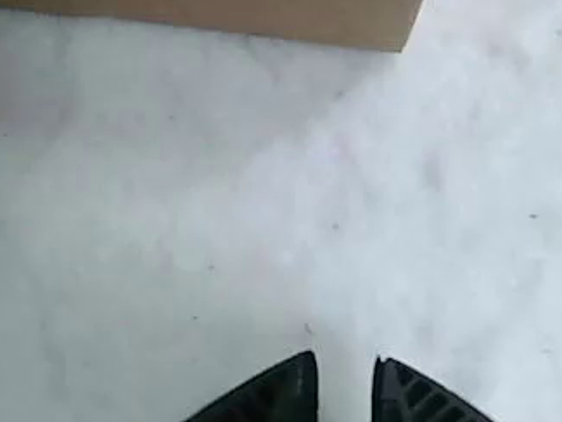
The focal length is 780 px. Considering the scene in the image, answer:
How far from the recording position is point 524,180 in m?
0.157

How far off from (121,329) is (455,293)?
67mm

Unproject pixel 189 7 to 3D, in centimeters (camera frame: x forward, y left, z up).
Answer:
(15.7, 1.7, 3.9)

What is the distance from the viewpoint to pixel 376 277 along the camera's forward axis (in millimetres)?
157

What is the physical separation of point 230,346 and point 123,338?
21 mm

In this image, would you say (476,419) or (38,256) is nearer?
(476,419)

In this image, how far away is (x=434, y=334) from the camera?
154 millimetres

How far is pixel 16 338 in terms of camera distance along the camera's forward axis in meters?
0.161

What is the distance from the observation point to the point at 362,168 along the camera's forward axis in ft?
0.527

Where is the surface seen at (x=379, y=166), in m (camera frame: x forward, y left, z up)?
(0.160, -0.020, 0.009)

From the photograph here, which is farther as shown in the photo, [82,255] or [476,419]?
[82,255]

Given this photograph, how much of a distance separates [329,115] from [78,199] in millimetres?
53

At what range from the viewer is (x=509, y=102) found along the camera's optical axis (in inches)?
6.30

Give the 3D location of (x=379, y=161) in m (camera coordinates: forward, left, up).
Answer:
(0.161, -0.020, 0.010)

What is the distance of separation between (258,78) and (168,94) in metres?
0.019

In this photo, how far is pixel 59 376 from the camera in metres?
0.159

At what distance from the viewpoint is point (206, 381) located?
0.156 metres

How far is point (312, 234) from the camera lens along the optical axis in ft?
0.523

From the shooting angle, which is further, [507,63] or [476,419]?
[507,63]

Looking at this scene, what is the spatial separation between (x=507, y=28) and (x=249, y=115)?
57mm

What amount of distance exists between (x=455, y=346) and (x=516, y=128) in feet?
0.155
